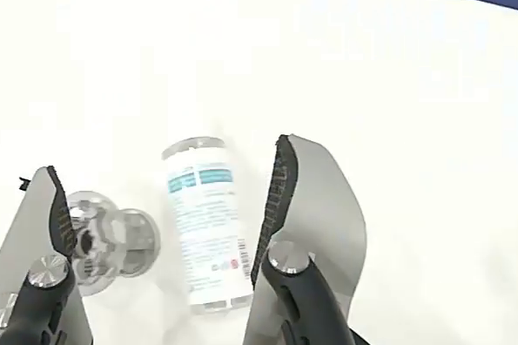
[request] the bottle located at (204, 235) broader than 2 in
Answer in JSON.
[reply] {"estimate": false}
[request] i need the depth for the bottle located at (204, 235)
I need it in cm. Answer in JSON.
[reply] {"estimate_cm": 21.8}
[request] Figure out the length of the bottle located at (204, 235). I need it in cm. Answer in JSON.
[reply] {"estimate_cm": 9.0}
